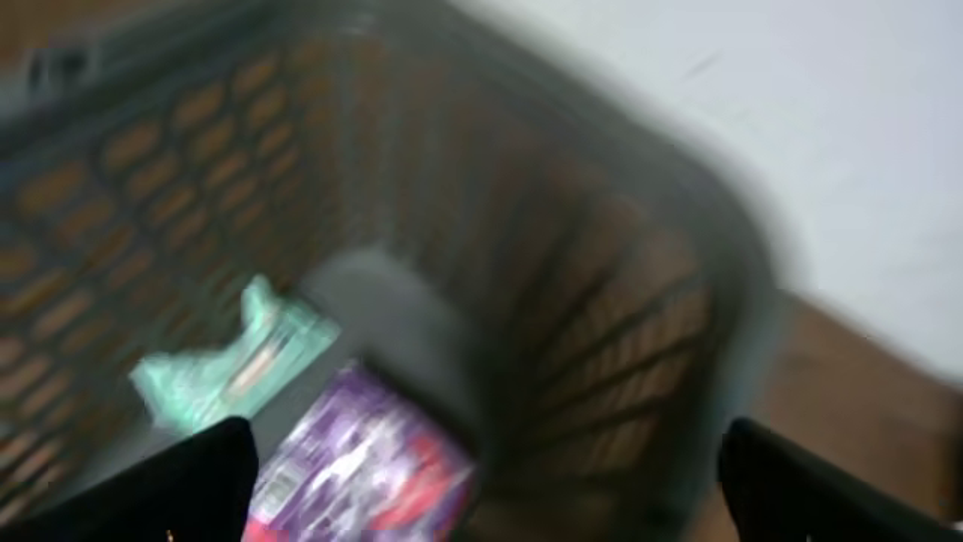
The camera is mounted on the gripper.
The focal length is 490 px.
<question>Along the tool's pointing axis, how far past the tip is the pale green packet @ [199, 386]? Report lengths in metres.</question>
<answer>Looks like 0.196 m.</answer>
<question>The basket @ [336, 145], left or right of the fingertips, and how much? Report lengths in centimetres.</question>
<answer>Close to 10.3 cm to the left.</answer>
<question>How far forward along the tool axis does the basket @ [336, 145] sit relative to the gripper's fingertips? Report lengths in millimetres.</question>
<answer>Close to 272 mm.</answer>
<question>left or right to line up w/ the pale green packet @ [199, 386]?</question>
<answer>Left!</answer>
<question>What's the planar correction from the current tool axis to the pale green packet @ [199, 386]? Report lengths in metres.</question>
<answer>You'd move 0.198 m to the left and 0.147 m down.</answer>
